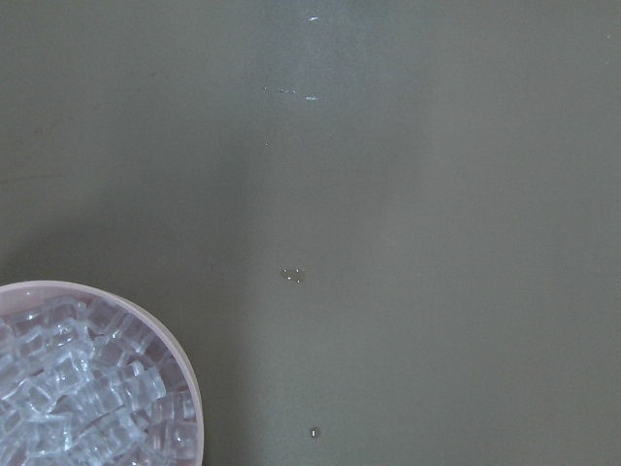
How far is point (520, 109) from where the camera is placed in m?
0.401

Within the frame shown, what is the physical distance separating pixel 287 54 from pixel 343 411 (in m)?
0.312

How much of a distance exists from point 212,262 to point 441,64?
26.6cm

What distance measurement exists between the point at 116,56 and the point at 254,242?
0.653 feet

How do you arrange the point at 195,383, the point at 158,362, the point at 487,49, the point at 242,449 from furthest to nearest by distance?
1. the point at 487,49
2. the point at 242,449
3. the point at 158,362
4. the point at 195,383

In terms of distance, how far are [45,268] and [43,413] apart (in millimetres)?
122

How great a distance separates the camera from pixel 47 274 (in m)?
0.375

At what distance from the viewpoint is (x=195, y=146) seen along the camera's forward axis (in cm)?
38.6

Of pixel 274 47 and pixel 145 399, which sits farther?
pixel 274 47

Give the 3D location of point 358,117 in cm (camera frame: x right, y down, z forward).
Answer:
(4.1, -10.0, 39.4)

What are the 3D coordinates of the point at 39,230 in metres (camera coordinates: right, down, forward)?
(-0.229, -0.001, 0.376)

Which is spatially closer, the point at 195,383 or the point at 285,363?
the point at 195,383

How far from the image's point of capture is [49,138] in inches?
14.96

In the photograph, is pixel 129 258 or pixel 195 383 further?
pixel 129 258

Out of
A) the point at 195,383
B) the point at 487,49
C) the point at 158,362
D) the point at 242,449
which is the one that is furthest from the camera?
the point at 487,49

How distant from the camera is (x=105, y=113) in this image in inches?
15.08

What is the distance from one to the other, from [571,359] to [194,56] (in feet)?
1.387

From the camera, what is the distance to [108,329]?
319 mm

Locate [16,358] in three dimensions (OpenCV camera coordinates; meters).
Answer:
(-0.208, 0.090, 0.315)

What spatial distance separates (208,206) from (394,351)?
20.3cm

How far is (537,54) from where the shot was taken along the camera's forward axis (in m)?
0.404

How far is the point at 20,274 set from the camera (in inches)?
14.73

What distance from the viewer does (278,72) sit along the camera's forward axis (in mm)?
392
